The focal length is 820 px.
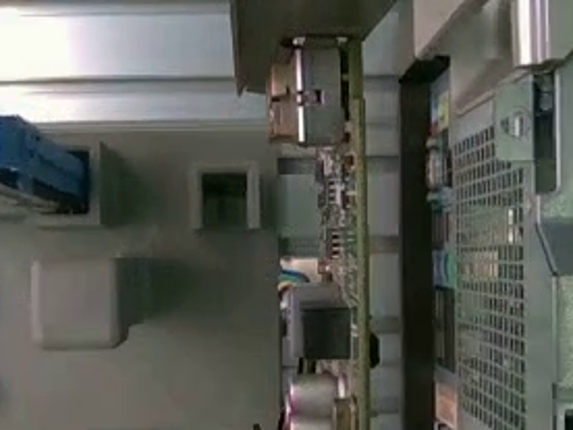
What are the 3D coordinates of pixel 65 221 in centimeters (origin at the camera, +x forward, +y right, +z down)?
(35.9, -9.8, 0.3)

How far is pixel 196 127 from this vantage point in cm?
40.5

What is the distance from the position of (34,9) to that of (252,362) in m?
0.20

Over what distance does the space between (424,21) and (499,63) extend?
5.8 cm

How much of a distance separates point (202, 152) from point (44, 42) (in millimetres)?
96

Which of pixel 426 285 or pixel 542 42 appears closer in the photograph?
pixel 542 42

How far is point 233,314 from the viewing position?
39.5 centimetres

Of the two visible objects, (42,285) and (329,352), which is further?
(42,285)

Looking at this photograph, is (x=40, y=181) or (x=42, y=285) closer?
(x=42, y=285)

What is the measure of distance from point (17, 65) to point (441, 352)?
247 mm

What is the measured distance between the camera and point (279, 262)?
399 mm

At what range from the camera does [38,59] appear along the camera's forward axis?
0.41m

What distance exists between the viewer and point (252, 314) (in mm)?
396

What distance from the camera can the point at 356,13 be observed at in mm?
119

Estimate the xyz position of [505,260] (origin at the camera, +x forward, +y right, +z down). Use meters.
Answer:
(0.283, 0.075, 0.016)

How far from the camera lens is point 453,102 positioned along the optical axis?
355 mm

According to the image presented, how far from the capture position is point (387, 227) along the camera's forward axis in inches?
16.00

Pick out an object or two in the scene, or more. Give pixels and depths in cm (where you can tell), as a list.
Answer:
- gpu (353,279)
- open computer case (536,175): 25.5 cm
